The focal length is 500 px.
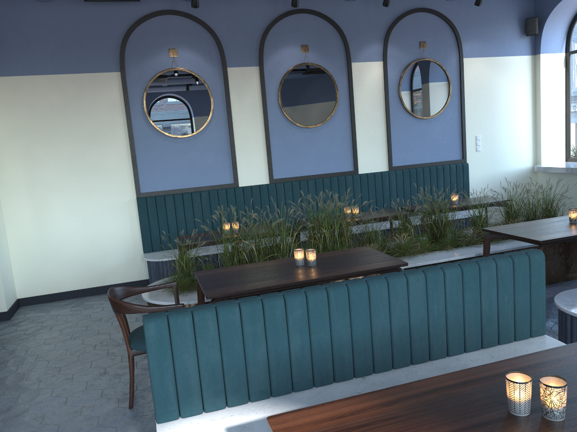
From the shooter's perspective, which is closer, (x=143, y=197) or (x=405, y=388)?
(x=405, y=388)

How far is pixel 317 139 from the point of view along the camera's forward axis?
683 cm

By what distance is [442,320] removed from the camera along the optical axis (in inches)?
105

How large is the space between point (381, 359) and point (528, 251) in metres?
1.06

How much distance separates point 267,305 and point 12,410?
231 cm

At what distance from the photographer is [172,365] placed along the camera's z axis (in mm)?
2274

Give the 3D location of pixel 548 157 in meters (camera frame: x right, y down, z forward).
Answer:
(4.09, -0.93, 7.86)

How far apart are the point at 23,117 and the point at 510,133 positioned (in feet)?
22.2

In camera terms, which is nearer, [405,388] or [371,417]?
[371,417]

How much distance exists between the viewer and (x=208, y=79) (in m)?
6.31

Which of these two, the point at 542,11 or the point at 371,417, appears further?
the point at 542,11

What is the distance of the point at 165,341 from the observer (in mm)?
2246

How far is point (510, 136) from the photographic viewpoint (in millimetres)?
7735

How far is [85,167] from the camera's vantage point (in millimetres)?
6018

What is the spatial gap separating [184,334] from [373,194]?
16.9 ft

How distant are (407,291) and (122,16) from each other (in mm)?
5063

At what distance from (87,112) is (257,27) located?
7.76ft

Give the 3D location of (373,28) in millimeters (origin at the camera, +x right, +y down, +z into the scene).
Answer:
(1175, -2579, 6877)

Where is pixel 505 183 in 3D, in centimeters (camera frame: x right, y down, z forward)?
(340, -51, 781)

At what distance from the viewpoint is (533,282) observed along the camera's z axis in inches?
111

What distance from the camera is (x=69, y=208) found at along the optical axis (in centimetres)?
602

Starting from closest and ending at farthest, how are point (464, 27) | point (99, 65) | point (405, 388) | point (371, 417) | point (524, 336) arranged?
1. point (371, 417)
2. point (405, 388)
3. point (524, 336)
4. point (99, 65)
5. point (464, 27)

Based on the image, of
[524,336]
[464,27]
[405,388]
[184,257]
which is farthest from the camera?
[464,27]
